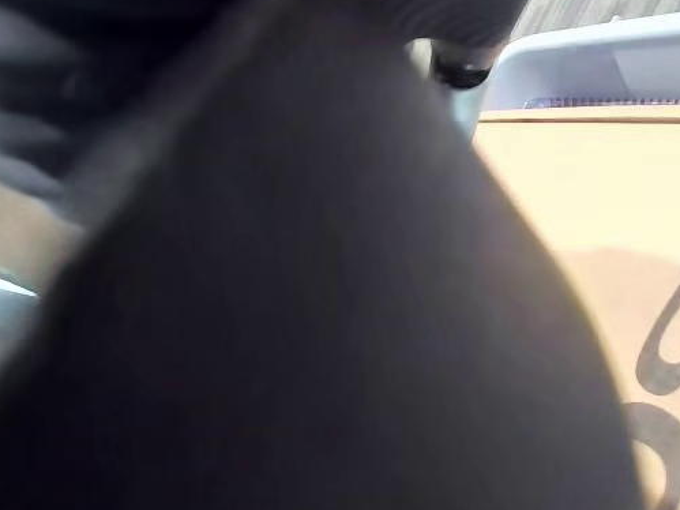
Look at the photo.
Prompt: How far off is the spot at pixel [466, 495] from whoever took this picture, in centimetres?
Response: 8.3

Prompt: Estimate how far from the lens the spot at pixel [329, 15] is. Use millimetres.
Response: 63

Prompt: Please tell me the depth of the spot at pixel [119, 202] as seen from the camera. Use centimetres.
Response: 5.1

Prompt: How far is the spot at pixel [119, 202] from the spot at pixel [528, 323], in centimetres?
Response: 10.4

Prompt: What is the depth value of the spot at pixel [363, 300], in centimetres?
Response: 6.8

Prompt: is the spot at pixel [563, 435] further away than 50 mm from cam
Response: yes

